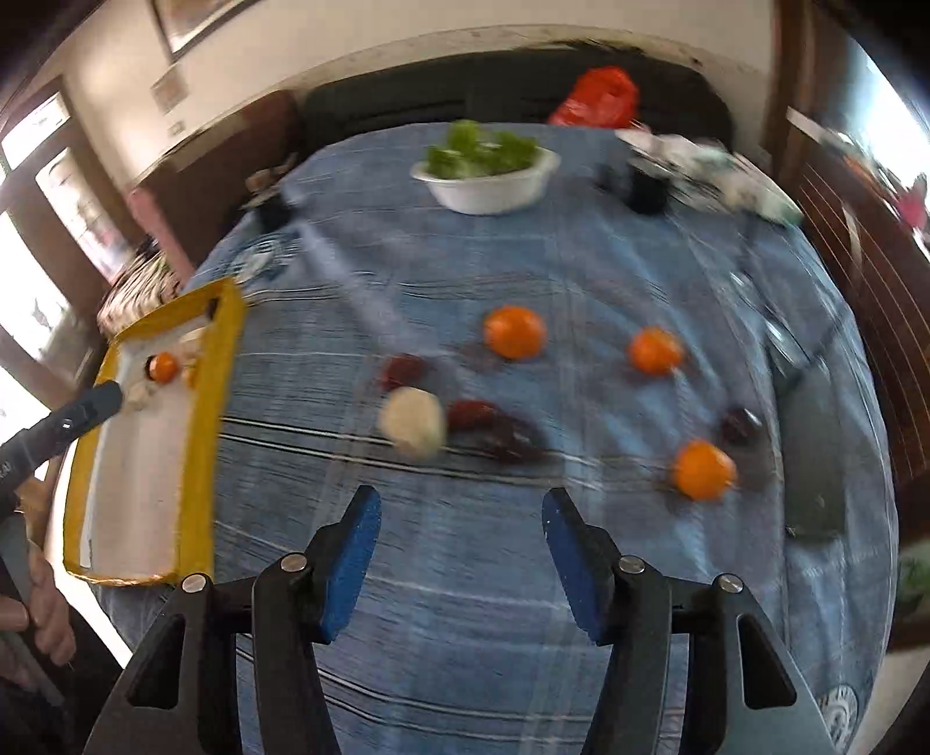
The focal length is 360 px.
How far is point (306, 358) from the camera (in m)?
0.287
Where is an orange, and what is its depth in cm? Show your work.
Location: (514, 331)
Edge pixels: (483, 333), (546, 333)
Apparent span = 546 - 483 = 63 px
Physical span ≈ 4.4 cm
Distance = focal length * physical span / apparent span = 360 * 4.4 / 63 = 25.1 cm
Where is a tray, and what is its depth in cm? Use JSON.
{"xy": [223, 349], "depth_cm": 28.8}
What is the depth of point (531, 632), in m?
0.159
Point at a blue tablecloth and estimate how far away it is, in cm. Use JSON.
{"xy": [466, 609], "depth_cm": 17.1}
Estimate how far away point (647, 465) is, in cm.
19.7
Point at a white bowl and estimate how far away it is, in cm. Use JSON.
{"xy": [494, 185], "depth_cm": 29.7}
